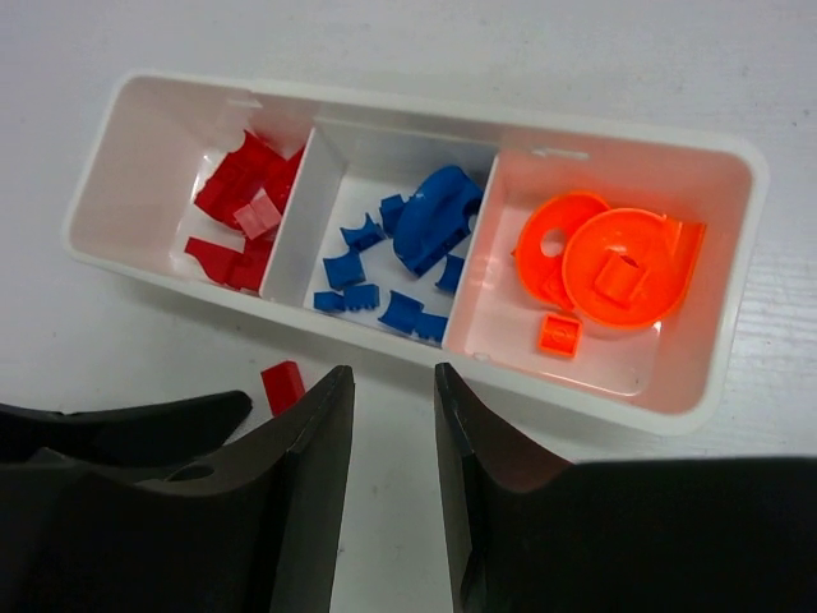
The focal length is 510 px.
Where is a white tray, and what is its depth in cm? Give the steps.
Pixel: (654, 379)
Endpoints: (383, 352), (439, 102)
Size in the image = sqrt((439 - 383)^2 + (352 - 102)^2) = 256 px
Real size ≈ 9.6 cm
Distance = focal length * real size / size in the image = 510 * 9.6 / 256 = 19.1 cm
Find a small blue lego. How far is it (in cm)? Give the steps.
Pixel: (345, 271)
Endpoints: (326, 275), (362, 265)
Size in the image = sqrt((362 - 326)^2 + (275 - 265)^2) = 37 px
Real size ≈ 1.8 cm
Distance = focal length * real size / size in the image = 510 * 1.8 / 37 = 24.8 cm
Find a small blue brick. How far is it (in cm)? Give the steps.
Pixel: (359, 296)
Endpoints: (343, 298), (378, 296)
Size in the image = sqrt((378 - 343)^2 + (298 - 296)^2) = 35 px
Real size ≈ 1.7 cm
Distance = focal length * real size / size in the image = 510 * 1.7 / 35 = 24.8 cm
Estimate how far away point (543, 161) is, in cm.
19.7
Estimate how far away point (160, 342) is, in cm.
28.4
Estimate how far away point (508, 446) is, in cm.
8.5
